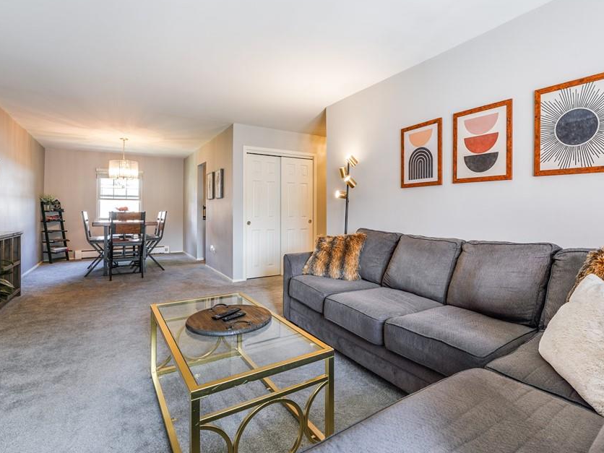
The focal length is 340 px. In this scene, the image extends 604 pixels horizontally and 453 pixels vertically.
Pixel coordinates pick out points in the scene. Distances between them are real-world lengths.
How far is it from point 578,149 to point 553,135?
186 millimetres

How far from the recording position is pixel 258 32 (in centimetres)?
259

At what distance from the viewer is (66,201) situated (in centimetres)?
767

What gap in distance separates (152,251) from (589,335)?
8.40m

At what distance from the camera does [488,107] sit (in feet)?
8.04

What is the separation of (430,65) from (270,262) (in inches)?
144

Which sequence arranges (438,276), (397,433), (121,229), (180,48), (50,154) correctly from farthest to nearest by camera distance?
1. (50,154)
2. (121,229)
3. (180,48)
4. (438,276)
5. (397,433)

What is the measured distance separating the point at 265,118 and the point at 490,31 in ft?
10.1

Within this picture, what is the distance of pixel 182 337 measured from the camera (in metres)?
1.76

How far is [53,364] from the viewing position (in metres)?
2.47

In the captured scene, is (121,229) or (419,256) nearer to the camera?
(419,256)

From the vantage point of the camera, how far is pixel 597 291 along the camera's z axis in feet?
3.99

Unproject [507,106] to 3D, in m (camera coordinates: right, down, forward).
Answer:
(1.50, -0.87, 2.34)

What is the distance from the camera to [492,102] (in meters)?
2.44

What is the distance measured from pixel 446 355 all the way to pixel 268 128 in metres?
4.49

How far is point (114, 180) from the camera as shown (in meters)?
7.95

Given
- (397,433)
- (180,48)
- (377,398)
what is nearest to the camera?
(397,433)

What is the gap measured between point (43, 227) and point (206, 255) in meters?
3.27

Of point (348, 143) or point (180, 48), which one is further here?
point (348, 143)

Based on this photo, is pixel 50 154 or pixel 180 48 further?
pixel 50 154

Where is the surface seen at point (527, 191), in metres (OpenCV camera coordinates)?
(1.59, -0.24, 2.25)

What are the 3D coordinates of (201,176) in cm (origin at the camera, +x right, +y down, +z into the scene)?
(-206, -103, 724)

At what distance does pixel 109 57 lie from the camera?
10.1ft
